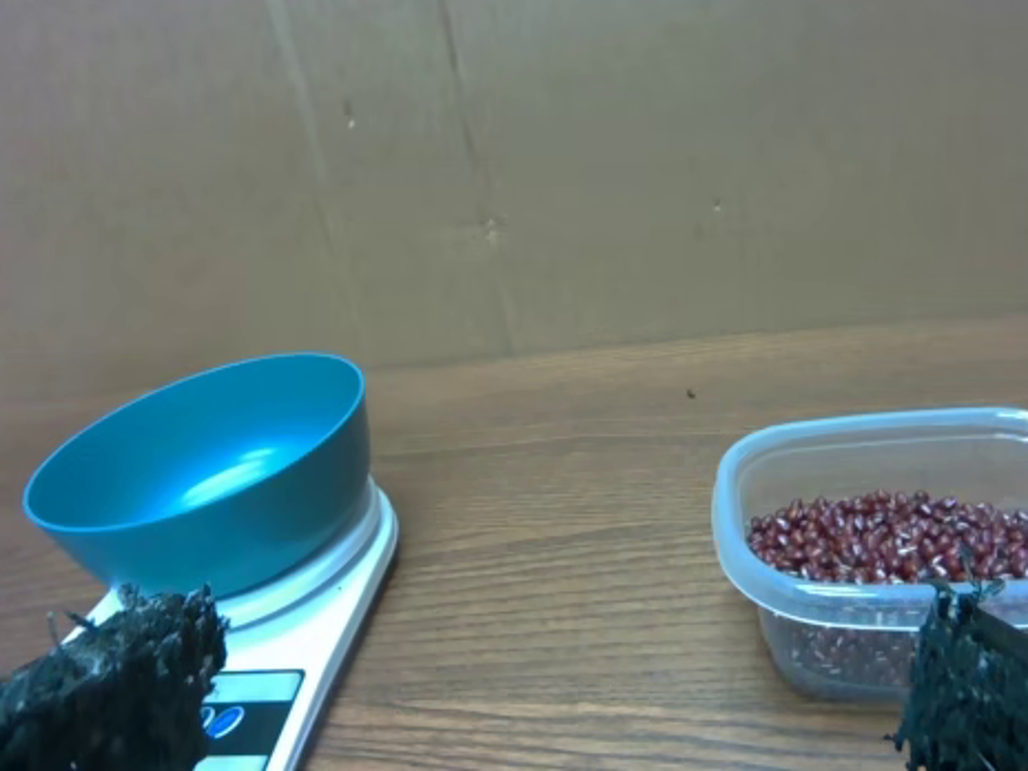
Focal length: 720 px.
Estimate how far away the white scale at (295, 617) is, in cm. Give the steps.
Actual span ≈ 6.6 cm
Opposite edges: (225, 598), (347, 656)
Span in pixels = √((347 − 225)² + (656 − 598)²) = 135 px
Distance = focal length × actual span ÷ span in pixels = 720 × 6.6 ÷ 135 = 35.2 cm
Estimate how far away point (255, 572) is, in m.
0.333
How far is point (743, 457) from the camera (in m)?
0.325
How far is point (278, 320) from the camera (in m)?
0.676
